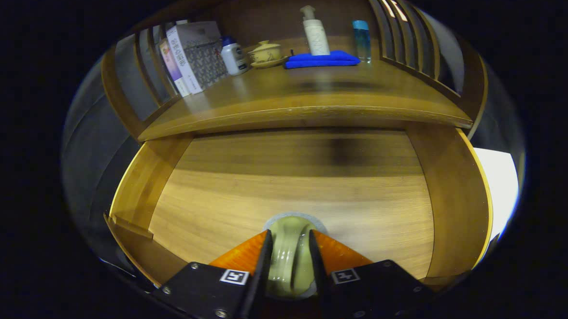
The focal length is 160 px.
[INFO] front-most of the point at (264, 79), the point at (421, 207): The point at (421, 207)
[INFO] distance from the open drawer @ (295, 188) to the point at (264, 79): 20.2 cm
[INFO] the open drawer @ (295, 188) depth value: 20.8 cm
